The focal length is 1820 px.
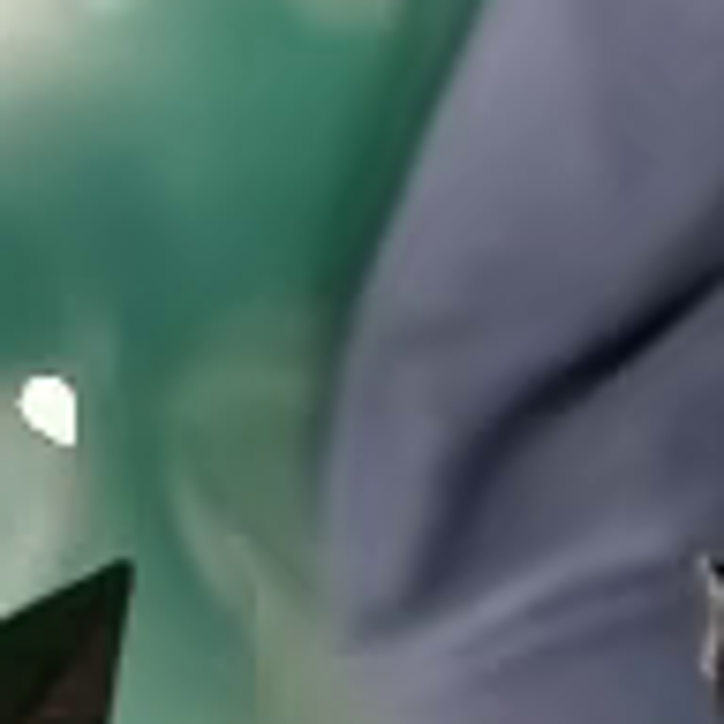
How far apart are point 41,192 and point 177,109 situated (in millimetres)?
15

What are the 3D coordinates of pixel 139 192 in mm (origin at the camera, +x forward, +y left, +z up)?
(174, 21, 16)

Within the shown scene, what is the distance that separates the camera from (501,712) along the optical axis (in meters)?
0.199

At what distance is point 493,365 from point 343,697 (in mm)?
42

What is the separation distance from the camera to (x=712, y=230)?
180 mm

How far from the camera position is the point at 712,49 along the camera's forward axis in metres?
0.171

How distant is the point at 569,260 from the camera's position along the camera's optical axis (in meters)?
0.178

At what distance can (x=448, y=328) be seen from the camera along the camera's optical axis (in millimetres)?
181

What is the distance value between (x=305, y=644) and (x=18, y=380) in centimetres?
4.2

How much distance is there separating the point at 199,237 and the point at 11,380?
0.93 inches

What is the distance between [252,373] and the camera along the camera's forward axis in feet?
0.598

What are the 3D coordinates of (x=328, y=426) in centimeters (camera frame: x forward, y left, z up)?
(18.5, 0.3, -0.7)

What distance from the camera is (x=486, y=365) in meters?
0.183

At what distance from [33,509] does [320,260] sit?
3.9 centimetres

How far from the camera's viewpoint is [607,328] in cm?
18.3

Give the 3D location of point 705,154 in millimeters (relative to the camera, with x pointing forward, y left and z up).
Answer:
(175, -34, 20)

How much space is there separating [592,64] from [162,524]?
0.210 feet

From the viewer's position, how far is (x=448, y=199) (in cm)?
17.5
